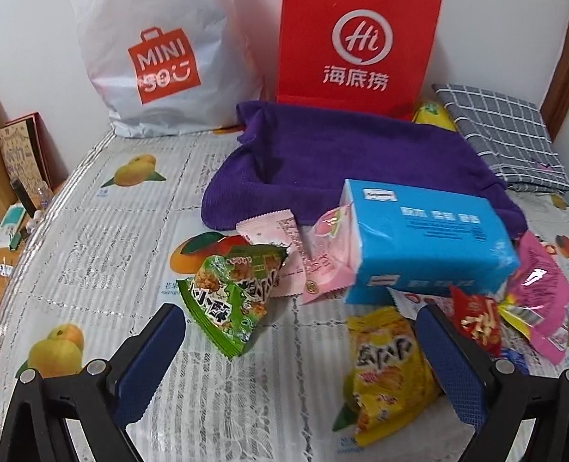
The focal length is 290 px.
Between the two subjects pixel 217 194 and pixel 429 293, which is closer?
pixel 429 293

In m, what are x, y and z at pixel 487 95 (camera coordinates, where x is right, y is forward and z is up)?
(0.408, 0.419, 0.275)

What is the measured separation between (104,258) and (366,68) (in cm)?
39.8

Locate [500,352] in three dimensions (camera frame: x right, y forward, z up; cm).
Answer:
(15.5, 14.8, -9.0)

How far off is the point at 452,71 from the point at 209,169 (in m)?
0.499

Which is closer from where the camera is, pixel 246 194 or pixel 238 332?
pixel 238 332

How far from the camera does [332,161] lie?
34.7cm

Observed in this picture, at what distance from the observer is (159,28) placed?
0.837ft

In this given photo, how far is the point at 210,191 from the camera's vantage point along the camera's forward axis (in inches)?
9.99

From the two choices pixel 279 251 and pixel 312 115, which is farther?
pixel 312 115

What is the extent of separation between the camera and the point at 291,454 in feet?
0.433

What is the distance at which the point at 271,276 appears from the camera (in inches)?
7.50

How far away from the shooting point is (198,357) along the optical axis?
0.175 meters

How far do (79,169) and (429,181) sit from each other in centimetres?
47.9

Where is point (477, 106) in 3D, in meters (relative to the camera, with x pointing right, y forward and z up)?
(0.366, 0.414, 0.240)

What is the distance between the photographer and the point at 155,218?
0.859ft

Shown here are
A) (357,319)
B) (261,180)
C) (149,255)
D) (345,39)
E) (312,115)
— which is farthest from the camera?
(312,115)

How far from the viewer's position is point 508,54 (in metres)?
0.375

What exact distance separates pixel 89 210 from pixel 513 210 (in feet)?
1.619

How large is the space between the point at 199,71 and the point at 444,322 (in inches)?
14.34

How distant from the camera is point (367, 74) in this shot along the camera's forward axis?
0.350 meters

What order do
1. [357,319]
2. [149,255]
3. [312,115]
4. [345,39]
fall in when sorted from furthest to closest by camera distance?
1. [312,115]
2. [345,39]
3. [149,255]
4. [357,319]

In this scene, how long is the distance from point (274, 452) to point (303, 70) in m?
0.422
